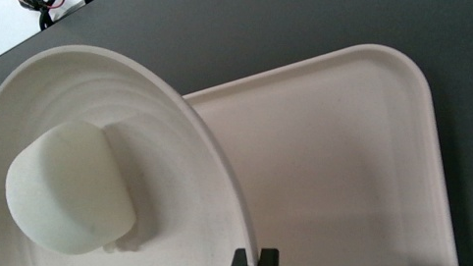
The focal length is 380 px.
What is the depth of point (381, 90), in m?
0.201
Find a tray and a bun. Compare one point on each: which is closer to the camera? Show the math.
Tray: at (349, 171), depth ≈ 20.6 cm
Bun: at (67, 189), depth ≈ 16.9 cm
Compare the depths: 16.9 < 20.6
Answer: bun
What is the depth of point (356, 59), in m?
0.210
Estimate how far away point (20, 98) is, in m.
0.177
